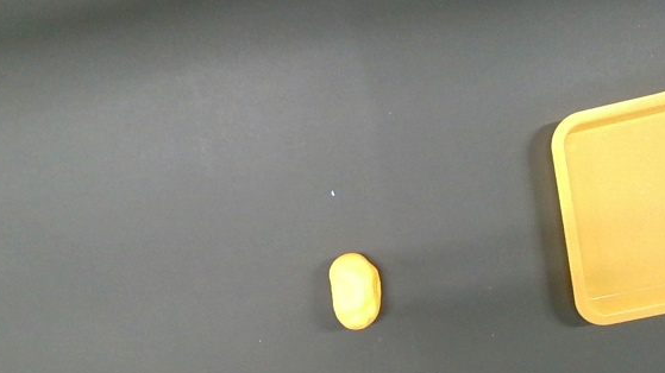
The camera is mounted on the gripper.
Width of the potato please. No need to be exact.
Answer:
about 0.06 m
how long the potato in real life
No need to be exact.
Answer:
about 0.10 m
